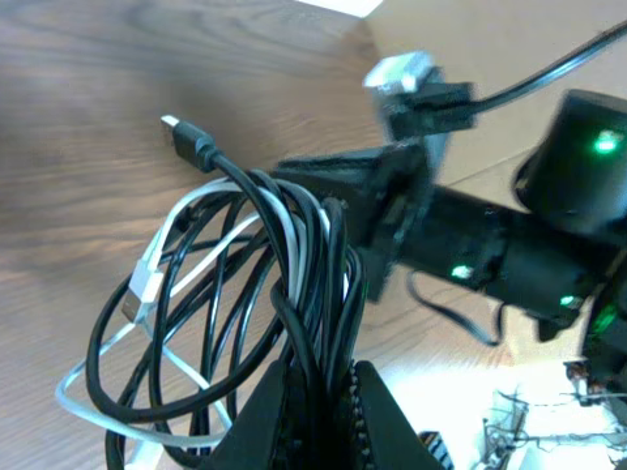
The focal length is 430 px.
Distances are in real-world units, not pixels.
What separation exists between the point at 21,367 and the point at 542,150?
387mm

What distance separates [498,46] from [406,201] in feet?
2.205

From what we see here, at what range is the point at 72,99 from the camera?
42.0 cm

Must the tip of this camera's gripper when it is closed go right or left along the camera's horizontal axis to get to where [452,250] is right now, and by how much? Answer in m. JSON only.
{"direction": "right", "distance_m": 0.078}

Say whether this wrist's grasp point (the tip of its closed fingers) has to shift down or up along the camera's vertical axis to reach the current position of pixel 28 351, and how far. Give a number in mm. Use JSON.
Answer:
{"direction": "down", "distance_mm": 57}

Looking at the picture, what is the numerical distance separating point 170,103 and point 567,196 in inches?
17.00

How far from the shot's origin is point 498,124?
0.790 m

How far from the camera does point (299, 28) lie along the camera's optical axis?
733mm

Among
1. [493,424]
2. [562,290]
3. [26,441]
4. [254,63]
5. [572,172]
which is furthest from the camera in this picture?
[493,424]

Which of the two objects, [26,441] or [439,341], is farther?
[439,341]

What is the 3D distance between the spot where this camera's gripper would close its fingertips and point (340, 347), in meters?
0.010

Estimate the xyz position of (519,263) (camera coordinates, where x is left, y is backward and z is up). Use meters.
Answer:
(-0.114, -0.232, -0.016)

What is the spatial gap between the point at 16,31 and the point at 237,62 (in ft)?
0.868

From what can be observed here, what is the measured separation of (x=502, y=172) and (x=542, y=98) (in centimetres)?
14.7

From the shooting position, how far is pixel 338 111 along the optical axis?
73.3 centimetres

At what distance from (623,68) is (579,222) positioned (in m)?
0.610

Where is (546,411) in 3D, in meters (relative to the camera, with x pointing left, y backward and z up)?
(-1.510, -2.691, -1.146)

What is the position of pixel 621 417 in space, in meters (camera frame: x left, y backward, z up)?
(-0.167, -0.224, -0.099)

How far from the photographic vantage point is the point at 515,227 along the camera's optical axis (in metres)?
0.237

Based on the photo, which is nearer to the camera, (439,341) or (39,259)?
(39,259)

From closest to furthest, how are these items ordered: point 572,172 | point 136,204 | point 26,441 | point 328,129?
point 572,172, point 26,441, point 136,204, point 328,129

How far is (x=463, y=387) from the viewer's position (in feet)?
2.384

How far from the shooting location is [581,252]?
225mm

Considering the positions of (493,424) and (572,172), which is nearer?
(572,172)

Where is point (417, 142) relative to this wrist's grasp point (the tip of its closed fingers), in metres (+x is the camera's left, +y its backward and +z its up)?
(-0.051, -0.117, 0.080)

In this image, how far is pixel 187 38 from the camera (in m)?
0.547

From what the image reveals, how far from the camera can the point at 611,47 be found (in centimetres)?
64.8
